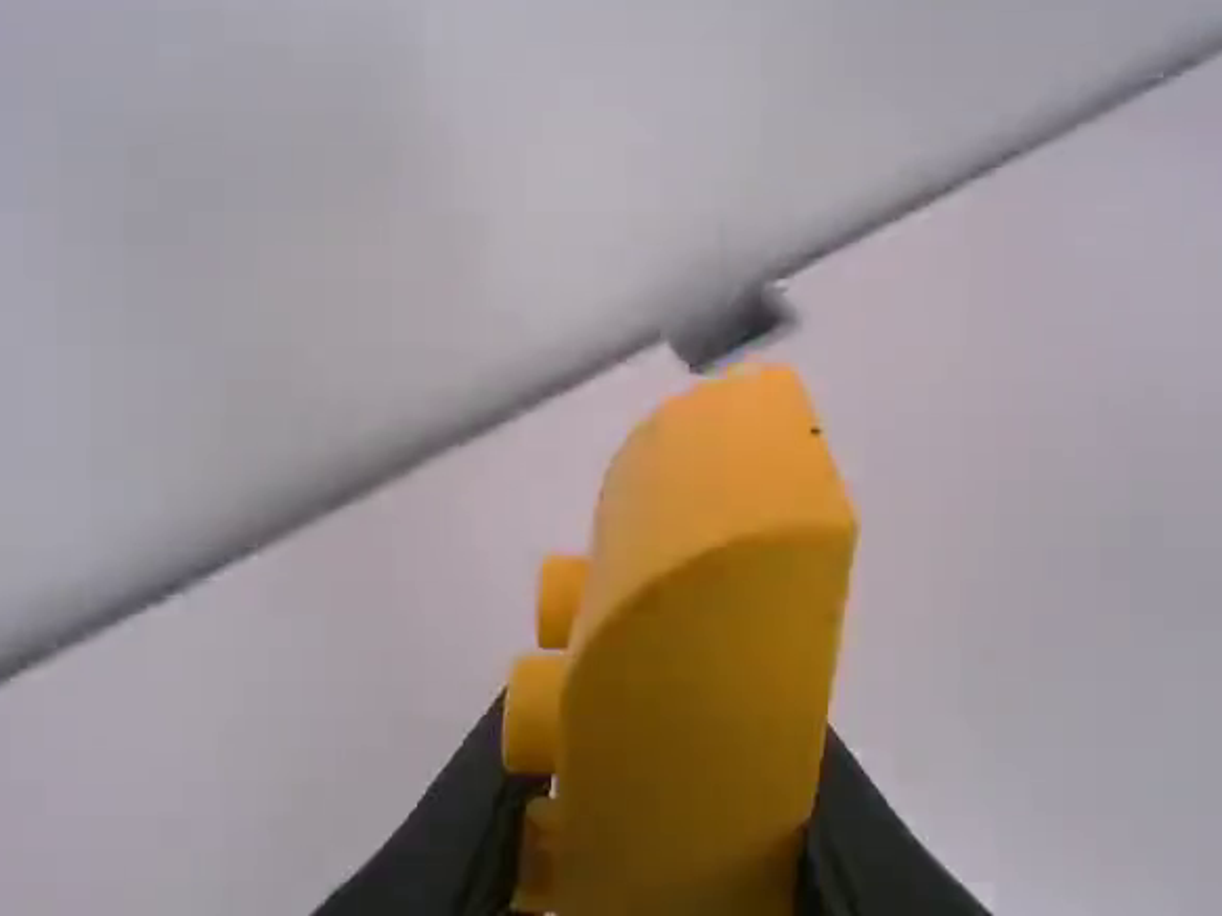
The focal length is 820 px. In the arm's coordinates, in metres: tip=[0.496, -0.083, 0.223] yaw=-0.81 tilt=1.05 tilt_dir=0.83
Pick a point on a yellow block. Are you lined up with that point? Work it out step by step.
Yellow block: at (692, 688)
Going straight down, the gripper lands at: (648, 718)
Error right in the image ≈ 0.007 m
Error up in the image ≈ -0.008 m (measured parallel to the ground, though from here the point appears above the landing spot)
Image right, in the arm's axes = (cos(yaw), sin(yaw)) = (cos(-0.81), sin(-0.81)) = (0.689, -0.724)
Image up, in the arm's axes = (-sin(yaw), cos(yaw)) = (0.724, 0.689)
Move = error right × image right + error up × image up = 0.007 × (0.689, -0.724) + (-0.008) × (0.724, 0.689) = (-0.001, -0.011) m
New position = tip + move = (0.496, -0.083) + (-0.001, -0.011) = (0.495, -0.094) m
Distance to move = √((-0.001)² + (-0.011)²) = 0.011 m
Lined up (within 0.02 m)? 0.011 < 0.02, so yes
